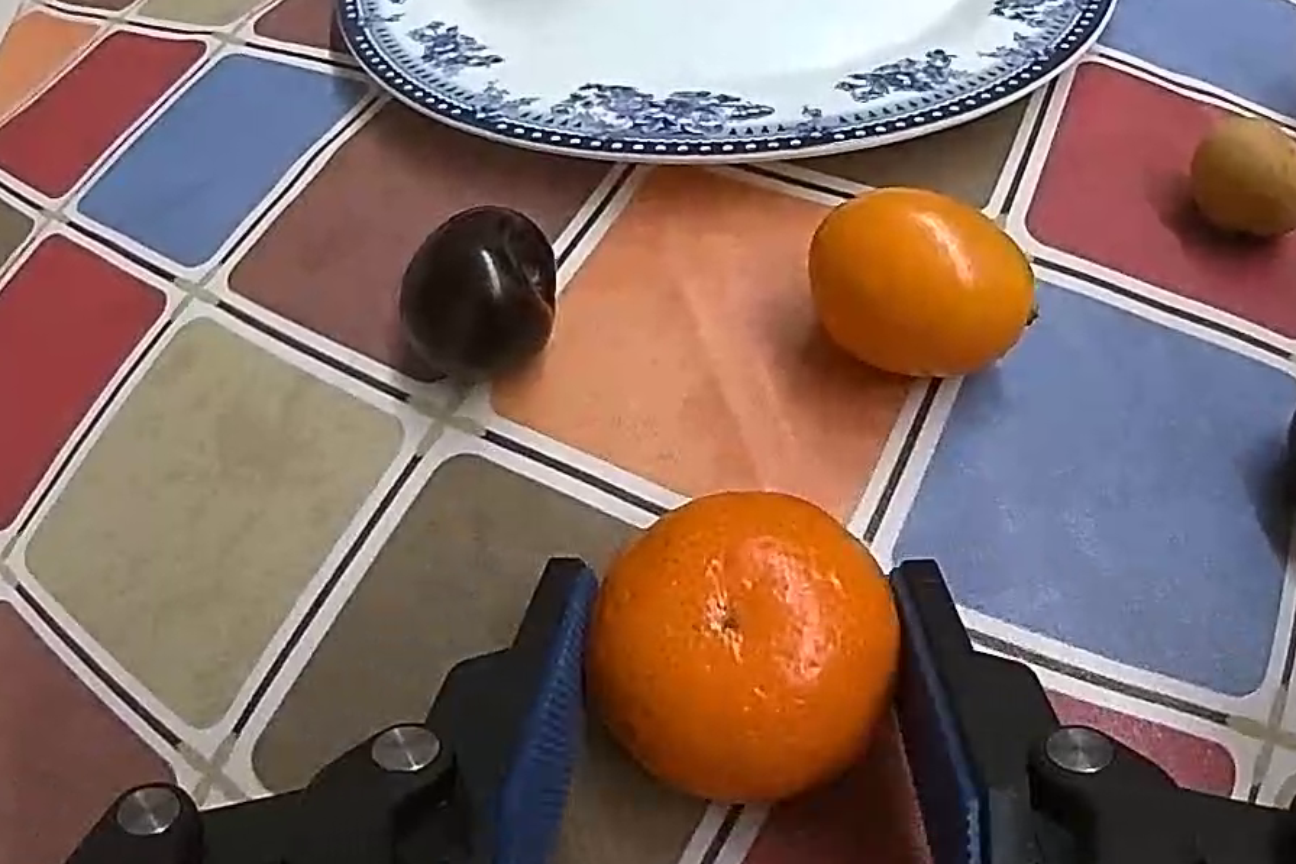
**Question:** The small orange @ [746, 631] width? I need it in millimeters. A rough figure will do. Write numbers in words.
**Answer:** thirty-six millimetres

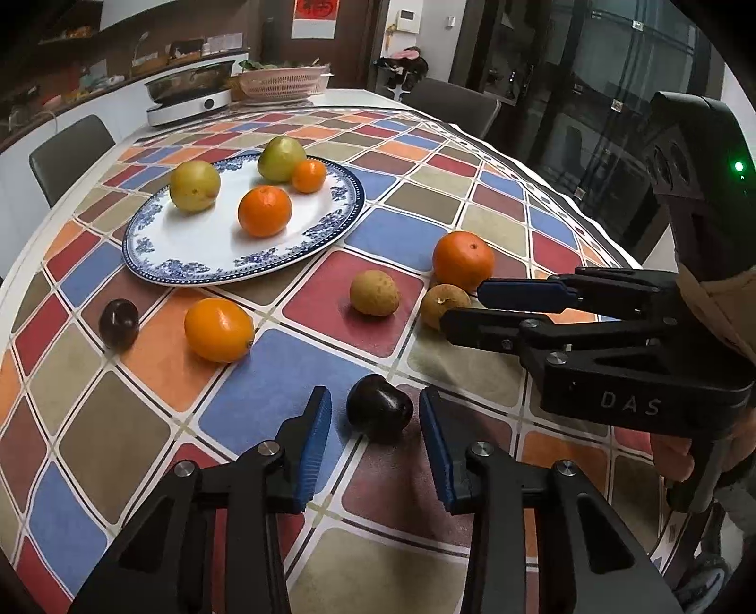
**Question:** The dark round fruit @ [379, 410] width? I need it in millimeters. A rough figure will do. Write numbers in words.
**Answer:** twenty-seven millimetres

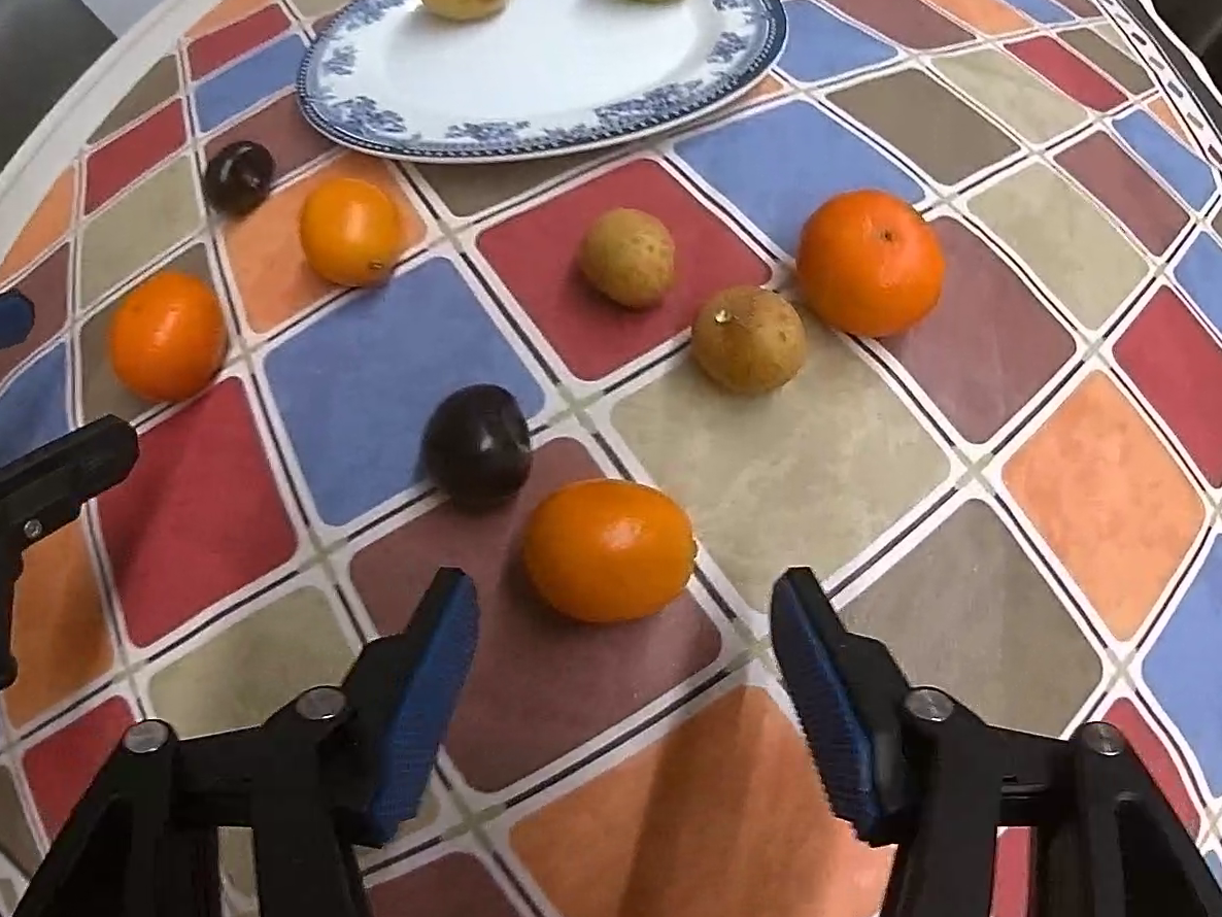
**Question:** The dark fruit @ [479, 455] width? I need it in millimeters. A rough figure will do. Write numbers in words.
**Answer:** twenty-five millimetres

